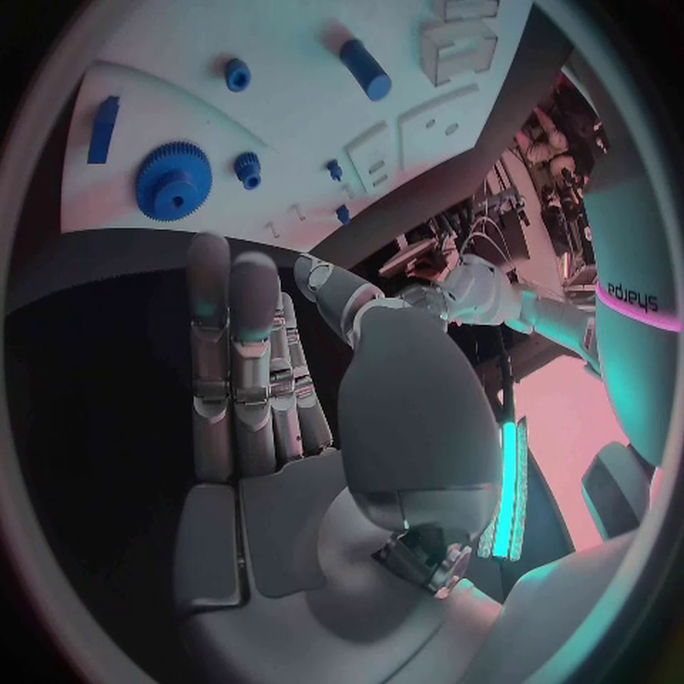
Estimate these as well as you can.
Q1. Estimate the distance from the camera to the spot at column 247, row 217. Report lengths in cm.
A1. Roughly 19.9 cm.

Q2. how far away is the spot at column 463, row 175 from the camera in this shot
Report lengths in cm.
A2. Roughly 35.9 cm.

Q3. Where along the depth axis is the spot at column 339, row 133, counting from the camera? Report lengths in cm.
A3. Roughly 14.9 cm.

Q4. Is the spot at column 456, row 177 less than 20 cm away from where the picture was taken? (yes/no)
A4. No.

Q5. Which object lies further away from the lens, the spot at column 298, row 224 or the spot at column 419, row 137?
A5. The spot at column 298, row 224.

Q6. Please compute the straight-line distance between the spot at column 298, row 224 and the spot at column 456, row 177. Report lengths in cm.
A6. Roughly 41.0 cm.

